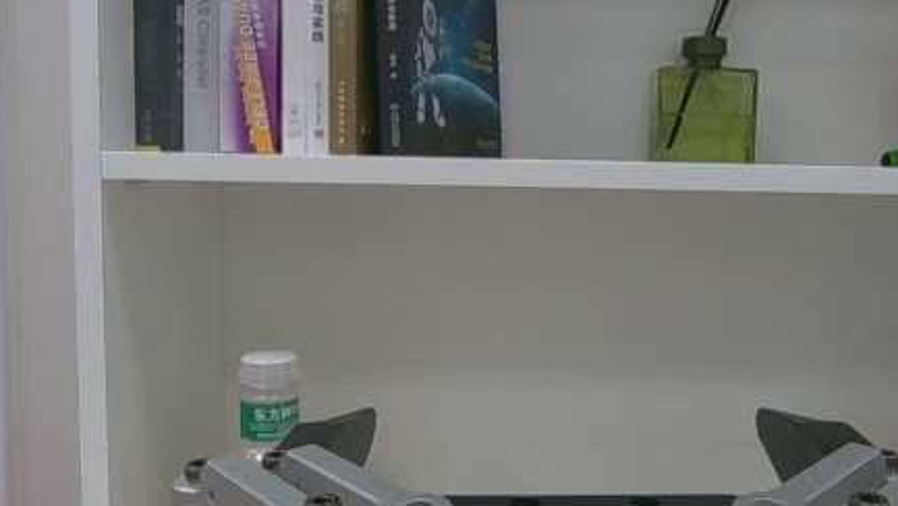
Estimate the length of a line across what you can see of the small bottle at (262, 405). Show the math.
True span: about 4.1 cm
Endpoints: (239, 405), (297, 405)
Span in the image = 297 - 239 = 58 px
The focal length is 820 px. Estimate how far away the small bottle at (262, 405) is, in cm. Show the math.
Distance = focal length * true span / span in the image = 820 * 4.1 / 58 = 58.0 cm
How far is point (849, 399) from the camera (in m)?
0.799
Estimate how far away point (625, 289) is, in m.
0.781
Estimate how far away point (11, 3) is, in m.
0.741
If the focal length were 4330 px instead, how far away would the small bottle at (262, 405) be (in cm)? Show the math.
Distance = focal length * true span / span in the image = 4330 * 4.1 / 58 = 306.1 cm
